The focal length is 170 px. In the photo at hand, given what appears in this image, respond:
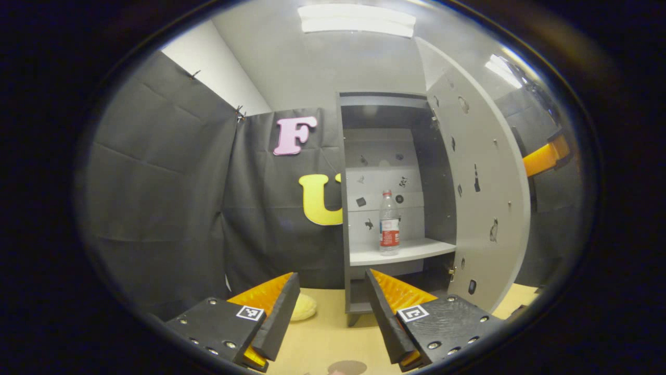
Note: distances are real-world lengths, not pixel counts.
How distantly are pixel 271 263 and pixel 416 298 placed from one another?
88.5 cm

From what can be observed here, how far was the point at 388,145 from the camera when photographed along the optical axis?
2.513ft

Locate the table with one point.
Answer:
(322, 334)

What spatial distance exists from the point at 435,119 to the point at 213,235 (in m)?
1.214

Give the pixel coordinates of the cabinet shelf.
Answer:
[402, 250]

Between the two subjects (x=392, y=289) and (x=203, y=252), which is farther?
(x=203, y=252)

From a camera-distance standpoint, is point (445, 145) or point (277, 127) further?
point (277, 127)

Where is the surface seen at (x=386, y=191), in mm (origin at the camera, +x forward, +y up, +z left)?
(512, -5, -179)

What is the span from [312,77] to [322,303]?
2556 millimetres

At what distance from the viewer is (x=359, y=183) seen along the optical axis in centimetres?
74.0

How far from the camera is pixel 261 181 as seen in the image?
899 millimetres

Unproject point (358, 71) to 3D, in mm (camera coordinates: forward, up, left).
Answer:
(1551, 1695, -338)

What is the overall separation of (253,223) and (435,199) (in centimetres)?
89.4

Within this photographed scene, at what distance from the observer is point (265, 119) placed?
104.1cm

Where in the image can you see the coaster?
(346, 367)

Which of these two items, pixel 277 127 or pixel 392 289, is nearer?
pixel 392 289

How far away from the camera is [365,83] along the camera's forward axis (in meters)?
1.744

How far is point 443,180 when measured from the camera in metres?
0.504

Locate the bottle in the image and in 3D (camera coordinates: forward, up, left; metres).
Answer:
[389,222], at (0.475, -0.110, -0.177)

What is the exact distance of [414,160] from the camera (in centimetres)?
73.1

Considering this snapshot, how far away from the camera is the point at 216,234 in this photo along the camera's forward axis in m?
0.749
